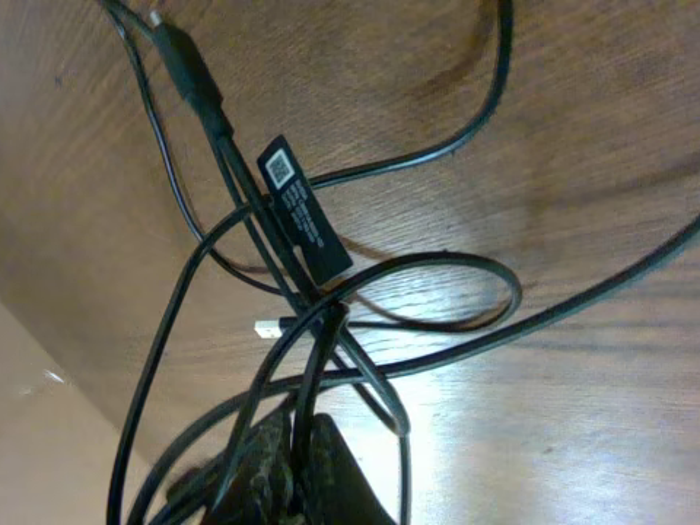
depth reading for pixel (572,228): 150 mm
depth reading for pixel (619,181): 135 mm
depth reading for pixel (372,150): 169 mm
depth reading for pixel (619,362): 170 mm
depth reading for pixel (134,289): 358 mm
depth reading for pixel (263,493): 61 mm
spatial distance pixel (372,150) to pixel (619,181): 76 mm
